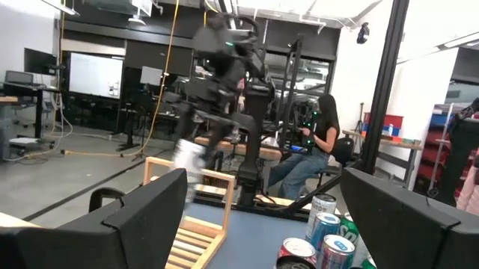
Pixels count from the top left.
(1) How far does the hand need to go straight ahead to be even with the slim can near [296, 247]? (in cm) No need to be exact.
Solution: approximately 23 centimetres
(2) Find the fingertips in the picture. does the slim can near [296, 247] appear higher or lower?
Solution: lower
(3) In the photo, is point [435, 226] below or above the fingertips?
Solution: below
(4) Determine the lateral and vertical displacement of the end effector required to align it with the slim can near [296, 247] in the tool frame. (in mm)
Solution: 84 millimetres to the right / 269 millimetres down
